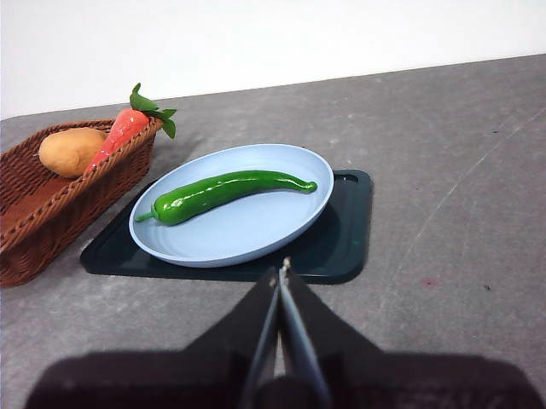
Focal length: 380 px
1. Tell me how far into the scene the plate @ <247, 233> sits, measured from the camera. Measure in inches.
Its depth is about 13.8 inches.
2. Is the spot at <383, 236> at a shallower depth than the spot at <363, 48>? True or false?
true
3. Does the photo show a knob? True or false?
false
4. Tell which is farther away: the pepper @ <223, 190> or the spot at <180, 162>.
That would be the spot at <180, 162>.
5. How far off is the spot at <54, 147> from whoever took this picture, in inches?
About 18.5 inches.
